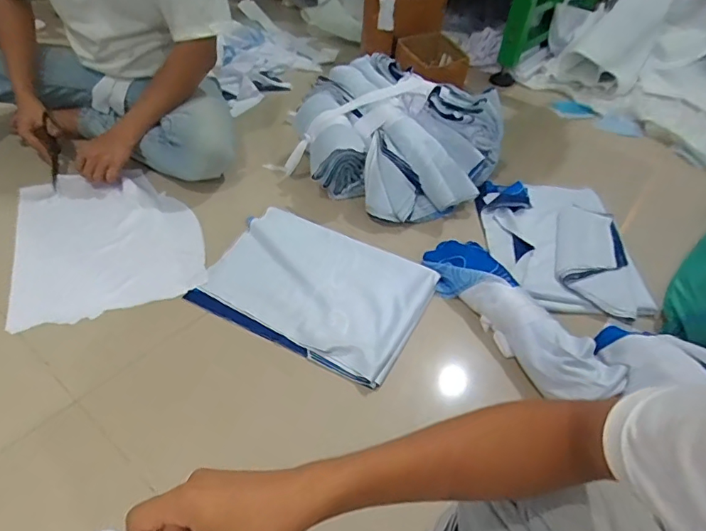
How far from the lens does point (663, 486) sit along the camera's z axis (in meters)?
0.317

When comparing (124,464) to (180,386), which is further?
(180,386)

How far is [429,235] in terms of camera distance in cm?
107.1

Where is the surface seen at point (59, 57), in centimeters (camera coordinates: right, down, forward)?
(-74.2, -52.5, 123.5)

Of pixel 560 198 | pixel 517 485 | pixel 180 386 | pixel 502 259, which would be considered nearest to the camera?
pixel 517 485

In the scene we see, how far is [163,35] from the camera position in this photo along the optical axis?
1188 mm

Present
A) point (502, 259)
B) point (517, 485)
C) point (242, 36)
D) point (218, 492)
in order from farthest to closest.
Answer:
point (242, 36) > point (502, 259) > point (517, 485) > point (218, 492)

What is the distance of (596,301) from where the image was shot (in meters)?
0.952

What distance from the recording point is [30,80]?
1201 millimetres

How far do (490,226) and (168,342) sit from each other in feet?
2.354

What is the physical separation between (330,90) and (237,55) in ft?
2.327

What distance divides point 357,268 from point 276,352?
0.768 feet

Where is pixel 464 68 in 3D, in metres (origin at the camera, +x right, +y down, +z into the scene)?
(0.357, -0.629, 1.597)

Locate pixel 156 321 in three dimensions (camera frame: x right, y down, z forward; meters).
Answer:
(-0.345, 0.098, 0.855)

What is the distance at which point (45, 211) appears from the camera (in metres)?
1.043

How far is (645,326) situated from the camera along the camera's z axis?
0.935m

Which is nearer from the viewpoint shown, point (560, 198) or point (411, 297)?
point (411, 297)

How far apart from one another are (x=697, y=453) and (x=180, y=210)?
1005mm

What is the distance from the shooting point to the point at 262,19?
6.907 ft

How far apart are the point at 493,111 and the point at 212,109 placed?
0.661 metres

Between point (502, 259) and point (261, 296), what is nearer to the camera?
point (261, 296)

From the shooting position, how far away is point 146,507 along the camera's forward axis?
0.349 meters

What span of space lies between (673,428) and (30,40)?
1486mm
